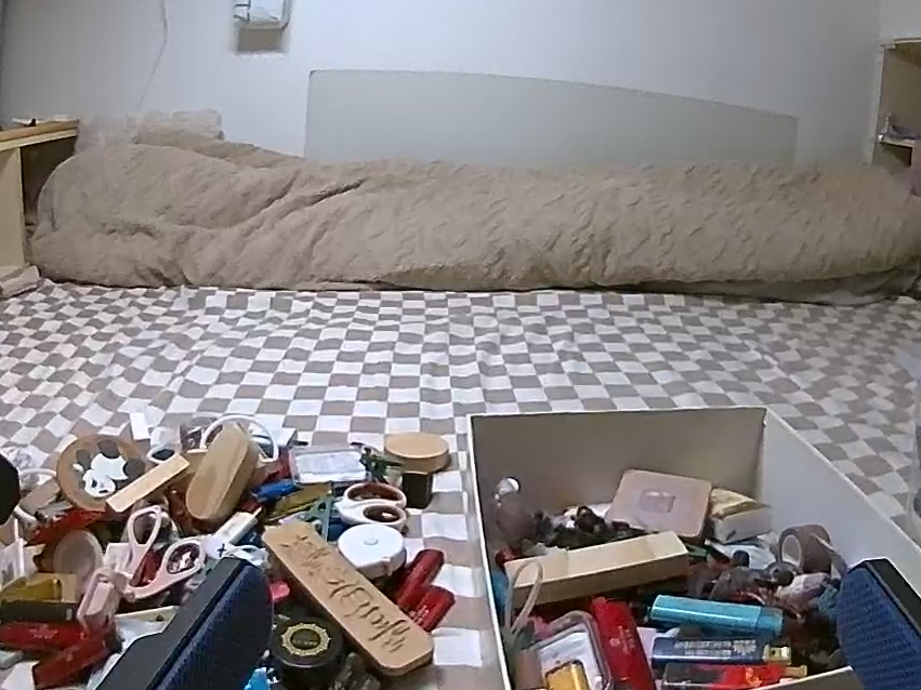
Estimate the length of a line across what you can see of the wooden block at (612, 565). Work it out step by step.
True size ≈ 12.0 cm
Opposite edges: (512, 586), (687, 550)
Apparent size = sqrt((687 - 512)^2 + (586 - 550)^2) = 179 px
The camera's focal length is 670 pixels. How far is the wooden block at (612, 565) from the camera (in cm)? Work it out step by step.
Depth = focal length * true size / apparent size = 670 * 12.0 / 179 = 44.9 cm
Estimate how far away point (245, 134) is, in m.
1.330
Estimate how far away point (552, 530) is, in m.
0.481
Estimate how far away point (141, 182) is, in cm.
107.8
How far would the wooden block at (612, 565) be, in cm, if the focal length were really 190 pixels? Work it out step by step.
Depth = focal length * true size / apparent size = 190 * 12.0 / 179 = 12.7 cm
